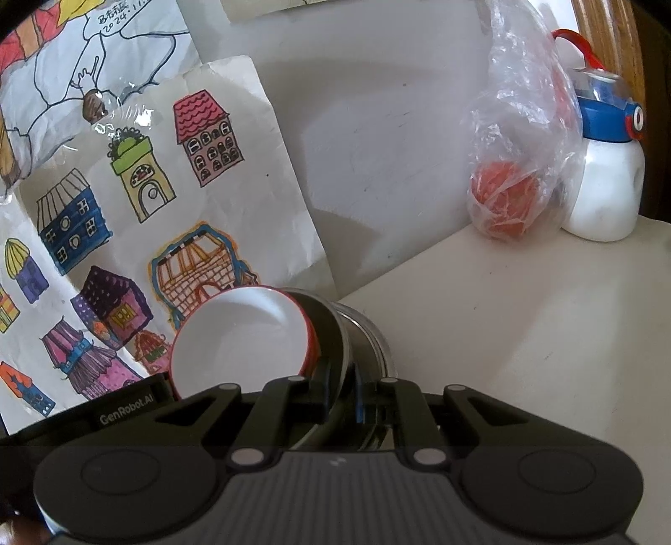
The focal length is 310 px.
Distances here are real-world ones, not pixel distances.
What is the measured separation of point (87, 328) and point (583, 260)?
0.426m

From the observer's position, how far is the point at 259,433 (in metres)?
0.064

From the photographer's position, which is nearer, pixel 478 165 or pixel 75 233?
pixel 75 233

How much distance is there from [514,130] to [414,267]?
0.498 feet

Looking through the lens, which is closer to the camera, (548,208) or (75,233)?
(75,233)

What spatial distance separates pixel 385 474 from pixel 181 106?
0.215 metres

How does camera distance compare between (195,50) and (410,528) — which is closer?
(410,528)

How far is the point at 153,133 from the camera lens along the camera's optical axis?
156 millimetres

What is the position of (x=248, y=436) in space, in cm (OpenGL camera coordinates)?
(-2.0, -3.3, -6.2)

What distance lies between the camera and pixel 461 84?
0.226 m

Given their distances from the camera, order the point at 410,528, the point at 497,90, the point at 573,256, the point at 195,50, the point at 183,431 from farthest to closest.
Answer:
the point at 573,256
the point at 497,90
the point at 195,50
the point at 183,431
the point at 410,528

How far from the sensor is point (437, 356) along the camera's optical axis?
0.204 metres

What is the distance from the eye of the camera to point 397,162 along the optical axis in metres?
0.244

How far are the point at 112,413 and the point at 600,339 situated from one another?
0.292m

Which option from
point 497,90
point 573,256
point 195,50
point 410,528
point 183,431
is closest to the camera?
point 410,528

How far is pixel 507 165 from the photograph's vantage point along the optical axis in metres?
0.213

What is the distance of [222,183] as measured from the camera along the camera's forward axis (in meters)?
0.196

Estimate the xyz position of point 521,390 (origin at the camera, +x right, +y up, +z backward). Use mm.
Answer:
(114, -62, -162)

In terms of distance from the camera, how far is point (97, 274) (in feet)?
0.591

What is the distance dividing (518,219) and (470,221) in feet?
0.273

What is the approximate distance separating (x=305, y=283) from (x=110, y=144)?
188 mm

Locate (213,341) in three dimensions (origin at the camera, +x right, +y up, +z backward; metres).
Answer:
(-0.073, -0.029, -0.168)

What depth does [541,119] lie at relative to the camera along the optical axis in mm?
165
